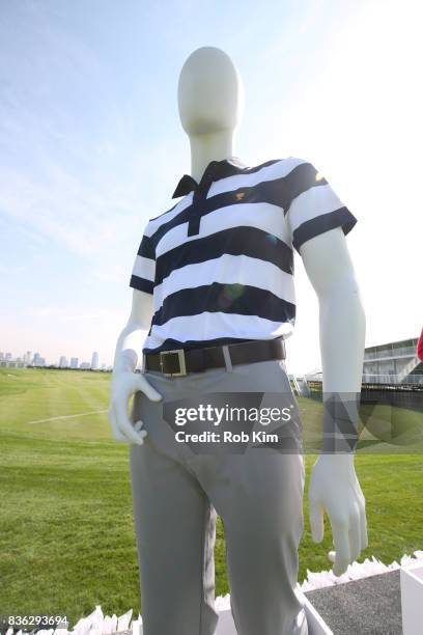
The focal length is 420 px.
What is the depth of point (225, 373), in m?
0.840
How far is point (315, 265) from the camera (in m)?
0.862
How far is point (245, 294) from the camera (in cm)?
88.0
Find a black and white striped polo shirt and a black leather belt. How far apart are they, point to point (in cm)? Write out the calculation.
Black and white striped polo shirt: at (231, 251), depth ≈ 91.3 cm
Black leather belt: at (214, 356), depth ≈ 84.7 cm
Gap across the image ≈ 22.5 cm
Depth gap = 91.3 − 84.7 = 6.6 cm
Distance = √(gap across the image² + depth gap²) = √(22.5² + 6.6²) = 23.4 cm
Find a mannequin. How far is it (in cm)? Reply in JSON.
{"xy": [329, 287], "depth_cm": 85.4}
